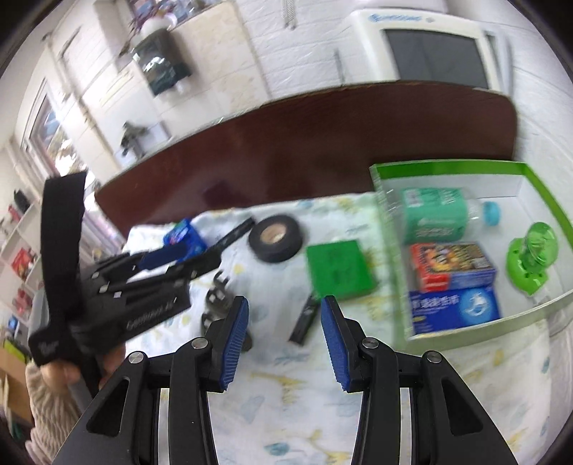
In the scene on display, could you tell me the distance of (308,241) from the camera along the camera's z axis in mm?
285

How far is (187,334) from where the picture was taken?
0.813 feet

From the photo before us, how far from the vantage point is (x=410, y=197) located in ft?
0.66

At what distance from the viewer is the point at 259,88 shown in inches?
24.73

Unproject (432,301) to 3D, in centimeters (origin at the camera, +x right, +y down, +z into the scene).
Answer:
(13.6, 5.6, 15.9)

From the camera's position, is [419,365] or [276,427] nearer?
[419,365]

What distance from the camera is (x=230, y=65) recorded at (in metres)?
0.57

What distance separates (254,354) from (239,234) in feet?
0.59

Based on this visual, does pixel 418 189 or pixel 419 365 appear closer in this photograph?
pixel 419 365

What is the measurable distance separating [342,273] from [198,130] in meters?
0.26

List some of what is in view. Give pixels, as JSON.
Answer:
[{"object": "wide black fabric strap", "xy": [59, 250]}, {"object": "cream knitted sleeve", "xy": [47, 411]}]

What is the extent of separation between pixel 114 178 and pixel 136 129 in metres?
0.64

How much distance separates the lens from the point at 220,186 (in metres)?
0.32

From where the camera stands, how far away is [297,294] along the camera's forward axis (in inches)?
9.53

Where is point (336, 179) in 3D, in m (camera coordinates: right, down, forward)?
(0.071, -0.080, 0.279)

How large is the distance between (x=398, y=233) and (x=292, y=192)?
0.509ft

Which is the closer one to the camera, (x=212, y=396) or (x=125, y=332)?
(x=125, y=332)

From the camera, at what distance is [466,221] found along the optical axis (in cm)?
17.2
